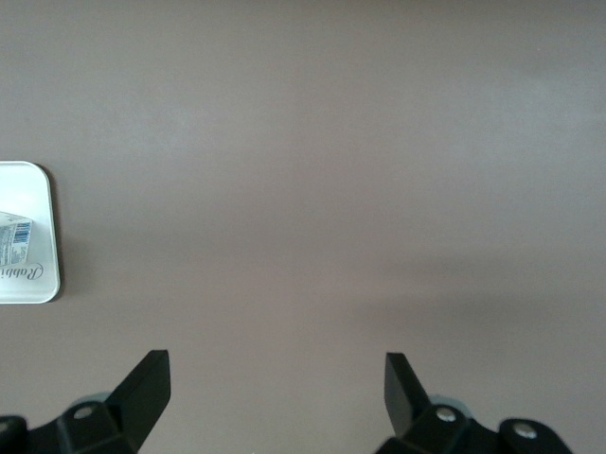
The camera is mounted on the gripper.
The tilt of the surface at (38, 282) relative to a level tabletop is 5°.
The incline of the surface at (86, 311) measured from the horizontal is 0°.
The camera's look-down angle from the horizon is 82°.
